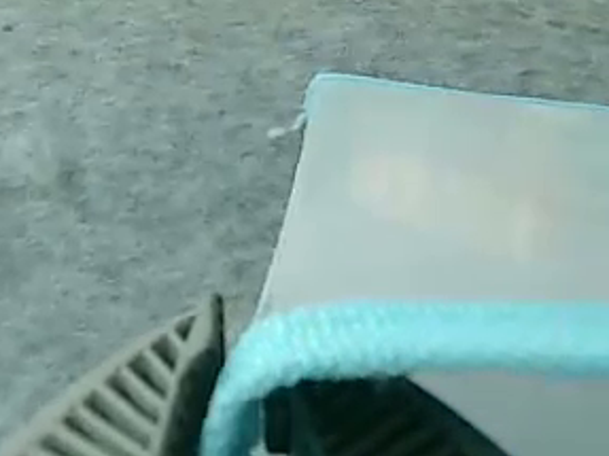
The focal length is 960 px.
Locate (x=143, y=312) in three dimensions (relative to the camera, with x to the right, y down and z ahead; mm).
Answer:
(-43, 23, 262)

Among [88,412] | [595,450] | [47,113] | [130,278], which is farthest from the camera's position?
[47,113]

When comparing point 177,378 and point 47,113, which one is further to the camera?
point 47,113

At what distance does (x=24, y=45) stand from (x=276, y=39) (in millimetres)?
92

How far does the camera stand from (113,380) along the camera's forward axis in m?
0.110

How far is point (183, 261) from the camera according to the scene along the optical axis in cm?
27.4

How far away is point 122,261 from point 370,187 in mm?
74

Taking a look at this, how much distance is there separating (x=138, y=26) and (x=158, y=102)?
4.8 cm

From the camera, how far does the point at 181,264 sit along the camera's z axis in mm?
274

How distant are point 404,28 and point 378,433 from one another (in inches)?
10.69

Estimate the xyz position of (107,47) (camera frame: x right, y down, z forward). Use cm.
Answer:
(-7.2, -6.6, 34.8)

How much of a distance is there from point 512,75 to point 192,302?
145 millimetres

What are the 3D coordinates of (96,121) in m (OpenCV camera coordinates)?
(-0.069, -0.035, 0.319)

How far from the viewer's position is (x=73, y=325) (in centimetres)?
26.0

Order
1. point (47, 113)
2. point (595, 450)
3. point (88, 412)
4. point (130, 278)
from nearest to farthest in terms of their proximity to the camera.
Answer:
point (88, 412)
point (595, 450)
point (130, 278)
point (47, 113)

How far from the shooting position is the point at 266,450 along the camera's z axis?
0.373 feet

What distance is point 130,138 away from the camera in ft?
1.025

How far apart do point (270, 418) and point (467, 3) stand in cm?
28.3

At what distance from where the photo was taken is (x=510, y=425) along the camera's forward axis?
226 mm

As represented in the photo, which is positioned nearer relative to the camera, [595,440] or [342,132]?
[595,440]

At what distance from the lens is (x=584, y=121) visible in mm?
299

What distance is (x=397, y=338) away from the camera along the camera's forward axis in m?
0.107

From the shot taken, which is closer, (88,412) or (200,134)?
(88,412)
